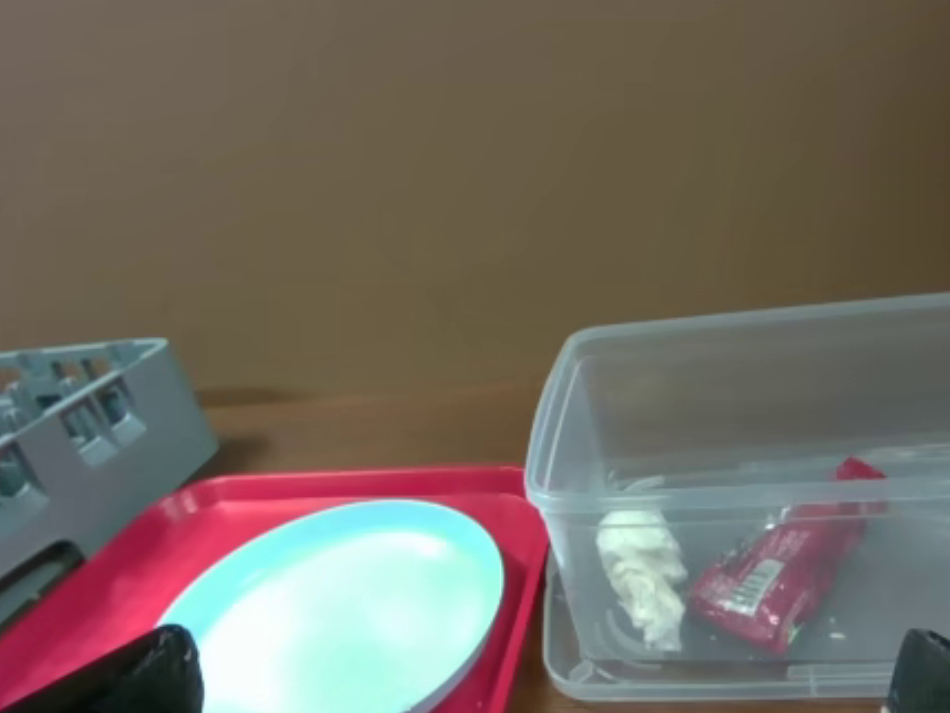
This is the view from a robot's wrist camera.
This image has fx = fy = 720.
Which way should the end effector shift to line up with the plate at 338,618, left or right? Tell me briefly.
Left for the plate at 338,618.
Distance between end-effector fingertips and the red snack wrapper at 758,596? Tell me briefly.
I estimate 21.5 cm.
How much more must the gripper move forward for its fingers to be level with the plate at 338,618? Tell me briefly.
About 22.8 cm along the axis.
